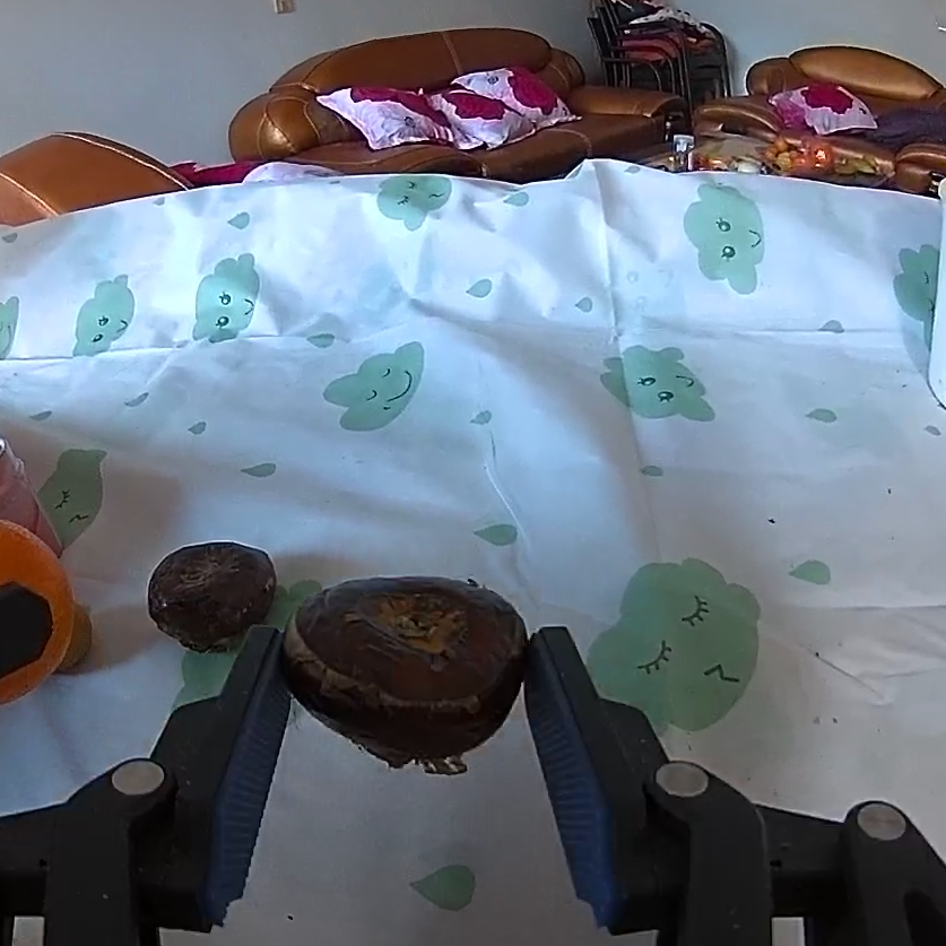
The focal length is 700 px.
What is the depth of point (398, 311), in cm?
36.7
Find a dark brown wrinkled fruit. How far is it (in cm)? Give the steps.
Position in the image: (405, 660)
Endpoints: (282, 653), (521, 686)
Apparent size = √((521 − 282)² + (686 − 653)²) = 241 px
Real size ≈ 3.9 cm
Depth = focal length × real size / apparent size = 700 × 3.9 / 241 = 11.3 cm
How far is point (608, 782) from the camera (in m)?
0.077
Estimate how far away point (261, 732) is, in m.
0.095
